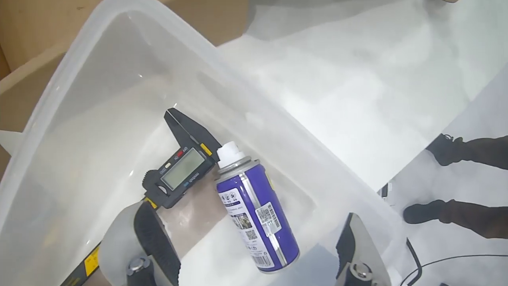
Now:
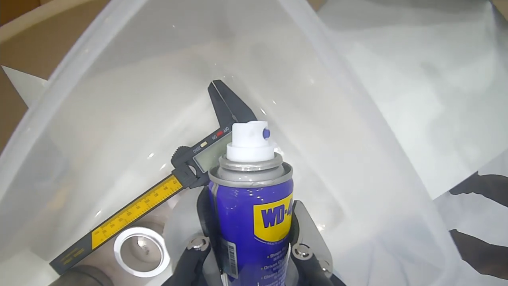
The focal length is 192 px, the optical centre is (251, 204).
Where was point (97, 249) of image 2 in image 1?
[91, 275]
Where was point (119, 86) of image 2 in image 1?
[88, 128]
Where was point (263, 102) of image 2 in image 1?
[215, 118]
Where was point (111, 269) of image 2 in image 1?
out of view
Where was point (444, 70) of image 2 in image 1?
[379, 54]
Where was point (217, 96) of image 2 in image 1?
[174, 122]
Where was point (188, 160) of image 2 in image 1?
[157, 181]
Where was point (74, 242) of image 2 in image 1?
[70, 272]
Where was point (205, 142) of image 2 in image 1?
[169, 163]
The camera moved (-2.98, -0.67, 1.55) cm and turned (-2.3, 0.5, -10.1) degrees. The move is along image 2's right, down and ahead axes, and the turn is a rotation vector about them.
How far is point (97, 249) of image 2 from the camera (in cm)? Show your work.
In image 1: (91, 275)
Lens distortion: too large to triangulate
Depth by eye ≈ 17.6 cm
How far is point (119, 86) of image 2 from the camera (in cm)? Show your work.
In image 1: (88, 128)
Lens distortion: too large to triangulate
Depth by eye ≈ 14.6 cm
